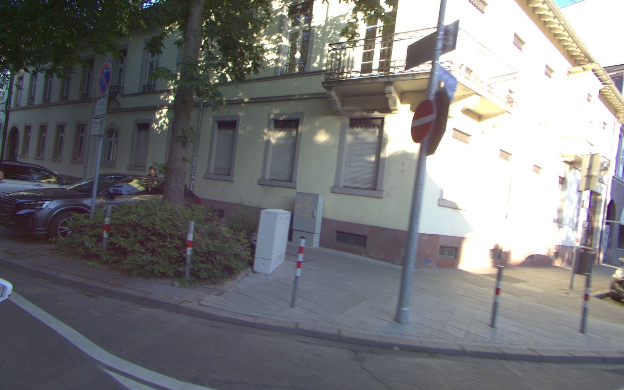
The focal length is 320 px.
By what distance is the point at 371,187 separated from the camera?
870 centimetres

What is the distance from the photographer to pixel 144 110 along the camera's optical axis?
14.2 m

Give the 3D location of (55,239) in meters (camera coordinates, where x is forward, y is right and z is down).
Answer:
(6.22, -5.00, 0.66)

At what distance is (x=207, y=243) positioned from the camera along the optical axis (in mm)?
5187

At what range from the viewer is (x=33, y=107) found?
21.1m

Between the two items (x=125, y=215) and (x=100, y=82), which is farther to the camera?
(x=100, y=82)

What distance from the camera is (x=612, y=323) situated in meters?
5.86

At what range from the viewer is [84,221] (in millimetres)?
5697

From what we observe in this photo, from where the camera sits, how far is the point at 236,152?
11148 millimetres

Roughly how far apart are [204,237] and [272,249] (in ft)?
3.92

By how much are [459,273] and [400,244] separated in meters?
1.92

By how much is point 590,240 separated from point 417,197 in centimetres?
1603

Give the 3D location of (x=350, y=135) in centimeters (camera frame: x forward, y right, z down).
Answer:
(908, 104, -187)

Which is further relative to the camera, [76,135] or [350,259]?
[76,135]

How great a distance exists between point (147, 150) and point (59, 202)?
27.7 feet

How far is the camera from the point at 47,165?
771 inches

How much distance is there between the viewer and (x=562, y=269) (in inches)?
511

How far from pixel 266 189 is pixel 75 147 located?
1419cm

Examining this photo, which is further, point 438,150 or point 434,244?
point 434,244

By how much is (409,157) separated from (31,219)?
26.4 feet

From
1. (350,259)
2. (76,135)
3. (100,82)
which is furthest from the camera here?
(76,135)

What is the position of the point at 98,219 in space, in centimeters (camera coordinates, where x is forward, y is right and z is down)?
(550, -369, 27)

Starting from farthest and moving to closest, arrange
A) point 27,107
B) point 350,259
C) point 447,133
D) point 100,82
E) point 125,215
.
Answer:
point 27,107 > point 350,259 > point 100,82 > point 125,215 > point 447,133
